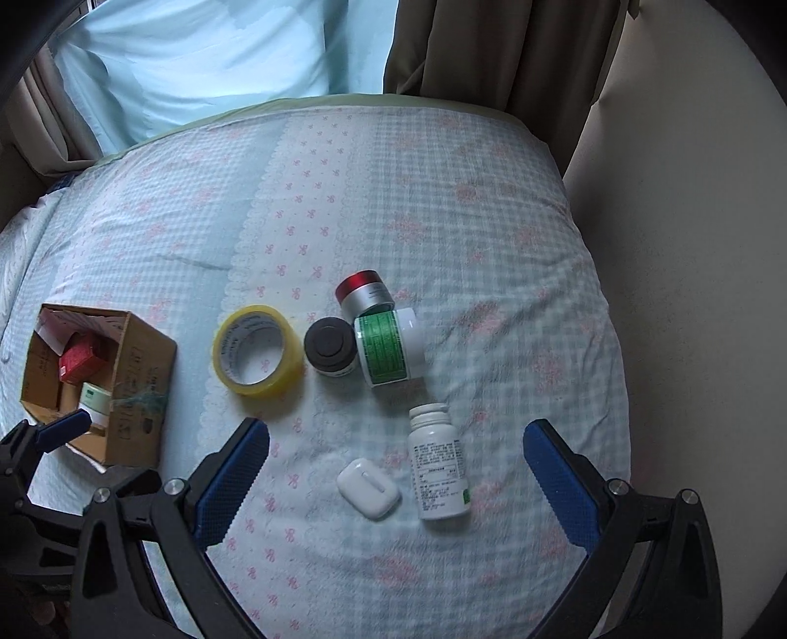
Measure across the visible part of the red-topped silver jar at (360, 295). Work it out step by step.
True size ≈ 5.1 cm
Edges: (339, 304), (386, 286)
Size in the image = √((386 − 339)² + (304 − 286)²) = 50 px
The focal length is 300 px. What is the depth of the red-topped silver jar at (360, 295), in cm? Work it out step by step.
Depth = focal length × true size ÷ size in the image = 300 × 5.1 ÷ 50 = 30.6 cm
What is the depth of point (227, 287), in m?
0.35
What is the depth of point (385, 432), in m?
0.29
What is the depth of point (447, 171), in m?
0.42
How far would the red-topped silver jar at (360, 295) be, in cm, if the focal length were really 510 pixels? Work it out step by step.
Depth = focal length × true size ÷ size in the image = 510 × 5.1 ÷ 50 = 52.0 cm
